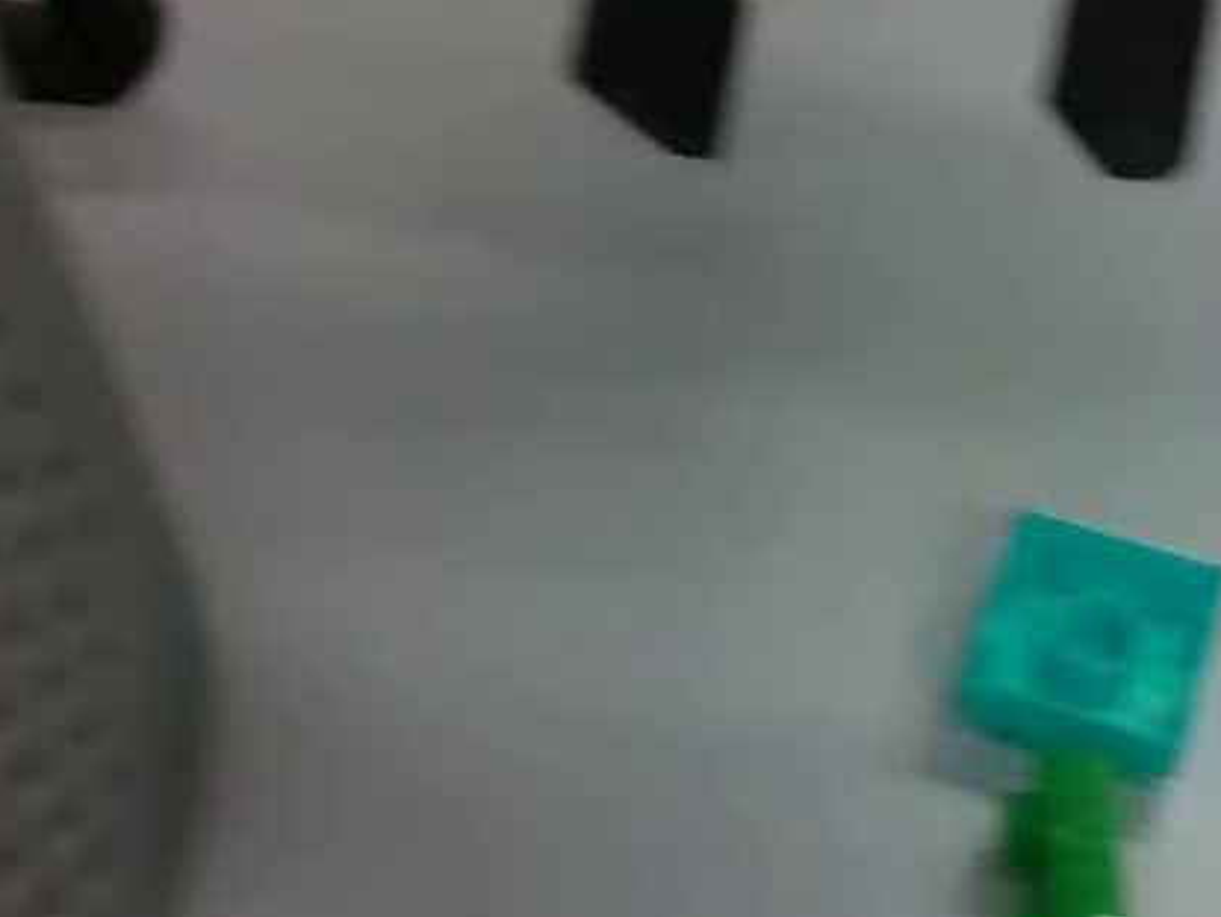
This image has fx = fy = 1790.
To fit around the teal block at (1092, 641), the fingers should spread 0.031 metres.
From where the picture was taken, the teal block at (1092, 641) is about 0.251 metres away.
